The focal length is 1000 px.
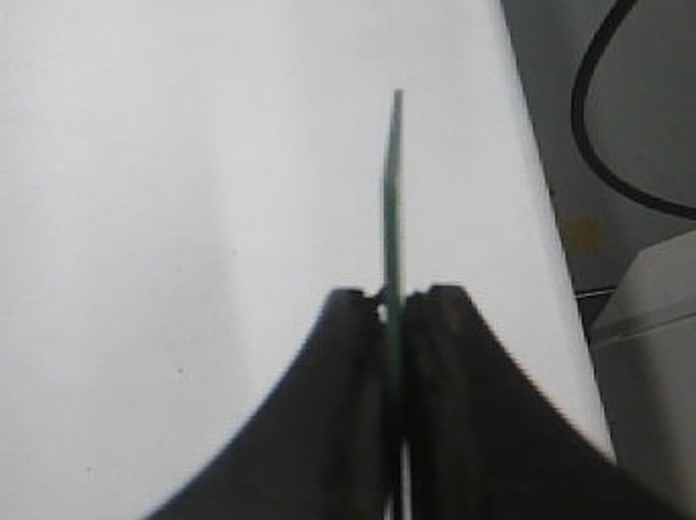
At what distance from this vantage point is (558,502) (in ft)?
0.250

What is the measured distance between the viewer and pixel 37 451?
0.918ft

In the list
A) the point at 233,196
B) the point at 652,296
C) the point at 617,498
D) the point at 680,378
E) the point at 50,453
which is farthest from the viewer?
the point at 652,296

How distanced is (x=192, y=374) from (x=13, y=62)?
0.116 meters

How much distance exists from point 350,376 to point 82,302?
8.08 inches

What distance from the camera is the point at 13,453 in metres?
0.279

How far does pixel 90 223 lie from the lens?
302mm

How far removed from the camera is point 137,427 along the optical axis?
284 millimetres

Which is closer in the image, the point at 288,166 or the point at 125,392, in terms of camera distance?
the point at 125,392

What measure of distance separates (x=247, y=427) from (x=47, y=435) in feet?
0.668

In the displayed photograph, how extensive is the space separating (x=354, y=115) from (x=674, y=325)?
1.618 ft

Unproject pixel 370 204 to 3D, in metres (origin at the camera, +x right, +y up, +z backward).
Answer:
(0.007, 0.017, -0.312)

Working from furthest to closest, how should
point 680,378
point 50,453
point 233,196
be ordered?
1. point 680,378
2. point 233,196
3. point 50,453

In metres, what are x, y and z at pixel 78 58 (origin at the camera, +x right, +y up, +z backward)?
(-0.086, 0.065, -0.320)

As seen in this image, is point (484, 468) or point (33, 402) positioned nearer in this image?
point (484, 468)

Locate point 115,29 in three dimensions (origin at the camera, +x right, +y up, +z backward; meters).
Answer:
(-0.076, 0.075, -0.325)

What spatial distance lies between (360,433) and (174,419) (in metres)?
0.201

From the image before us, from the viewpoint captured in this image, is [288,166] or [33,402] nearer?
[33,402]

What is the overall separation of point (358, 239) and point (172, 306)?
0.191ft

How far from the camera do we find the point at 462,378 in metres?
0.100

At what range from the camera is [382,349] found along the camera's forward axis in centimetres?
11.7

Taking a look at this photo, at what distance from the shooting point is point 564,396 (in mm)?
298

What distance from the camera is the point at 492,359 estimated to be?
105mm
